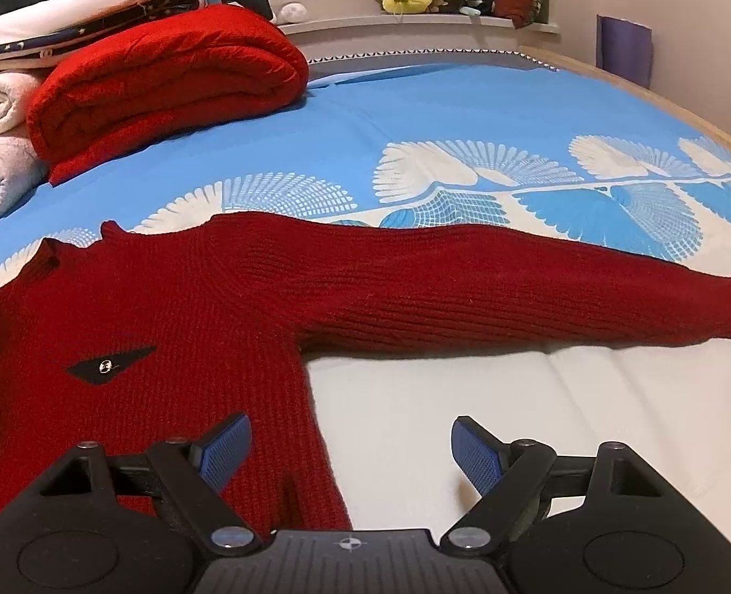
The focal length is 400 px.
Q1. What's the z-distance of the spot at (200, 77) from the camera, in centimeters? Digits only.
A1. 62.7

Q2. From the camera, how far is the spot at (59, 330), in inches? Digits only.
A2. 11.1

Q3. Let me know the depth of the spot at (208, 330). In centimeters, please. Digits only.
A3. 26.9

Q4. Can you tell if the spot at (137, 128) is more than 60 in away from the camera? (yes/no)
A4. no

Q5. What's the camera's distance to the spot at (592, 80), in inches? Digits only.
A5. 33.9

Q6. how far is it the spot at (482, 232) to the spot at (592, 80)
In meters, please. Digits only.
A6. 0.936

